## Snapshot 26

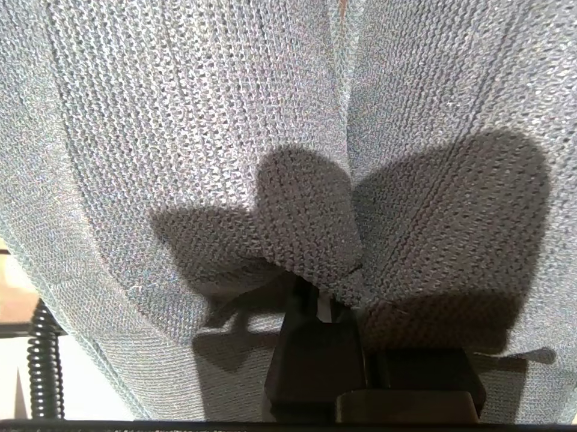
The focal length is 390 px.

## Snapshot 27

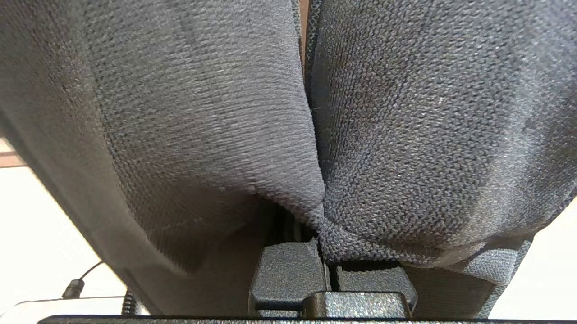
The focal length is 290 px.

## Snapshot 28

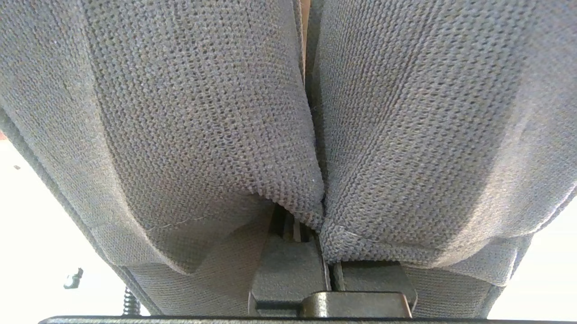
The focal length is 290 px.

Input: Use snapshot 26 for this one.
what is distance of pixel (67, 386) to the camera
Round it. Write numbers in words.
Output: Fourteen inches
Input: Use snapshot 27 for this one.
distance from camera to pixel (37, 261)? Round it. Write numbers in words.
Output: Thirty inches
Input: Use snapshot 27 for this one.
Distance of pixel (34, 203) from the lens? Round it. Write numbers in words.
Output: Thirty-five inches
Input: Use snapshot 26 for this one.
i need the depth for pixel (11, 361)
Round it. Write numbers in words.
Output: Fifteen inches
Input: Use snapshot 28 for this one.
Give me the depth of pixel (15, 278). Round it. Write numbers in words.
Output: Twenty-eight inches
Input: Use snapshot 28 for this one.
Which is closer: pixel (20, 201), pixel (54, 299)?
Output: Pixel (54, 299)
